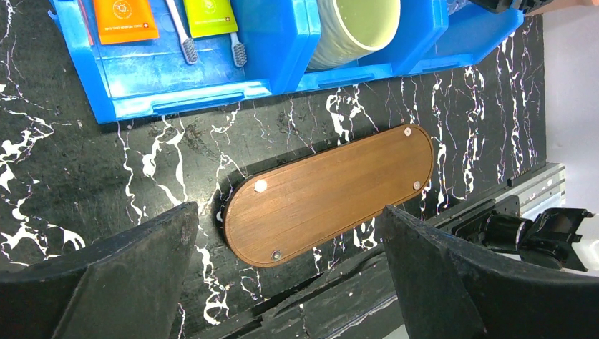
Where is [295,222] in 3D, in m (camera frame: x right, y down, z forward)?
(-0.005, 0.057, 0.336)

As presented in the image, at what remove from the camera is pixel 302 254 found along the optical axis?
37.7cm

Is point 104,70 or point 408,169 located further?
point 408,169

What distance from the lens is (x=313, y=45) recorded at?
0.787ft

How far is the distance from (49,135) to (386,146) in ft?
1.143

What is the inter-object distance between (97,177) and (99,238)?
5.5 cm

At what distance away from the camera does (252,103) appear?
1.079ft

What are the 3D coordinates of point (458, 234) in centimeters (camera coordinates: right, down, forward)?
(26.9, 11.1, 52.7)

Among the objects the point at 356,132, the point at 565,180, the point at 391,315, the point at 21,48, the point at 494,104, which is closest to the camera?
the point at 21,48

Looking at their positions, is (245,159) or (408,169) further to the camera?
(408,169)

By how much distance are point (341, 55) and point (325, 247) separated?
23.1cm

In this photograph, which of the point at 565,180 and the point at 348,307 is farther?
the point at 565,180

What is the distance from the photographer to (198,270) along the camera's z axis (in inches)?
12.41

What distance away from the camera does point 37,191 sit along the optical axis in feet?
0.800

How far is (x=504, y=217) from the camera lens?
54.3 centimetres

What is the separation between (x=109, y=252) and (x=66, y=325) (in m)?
0.024

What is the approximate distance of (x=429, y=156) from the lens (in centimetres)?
43.6

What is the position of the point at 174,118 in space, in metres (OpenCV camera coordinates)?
(-0.119, -0.049, 0.292)

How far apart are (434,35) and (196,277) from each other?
1.116 ft

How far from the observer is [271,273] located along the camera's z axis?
0.358 m

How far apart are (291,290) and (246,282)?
62mm

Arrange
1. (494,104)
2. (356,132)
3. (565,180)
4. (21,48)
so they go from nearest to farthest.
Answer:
(21,48) → (356,132) → (494,104) → (565,180)

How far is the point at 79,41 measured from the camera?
0.161 meters
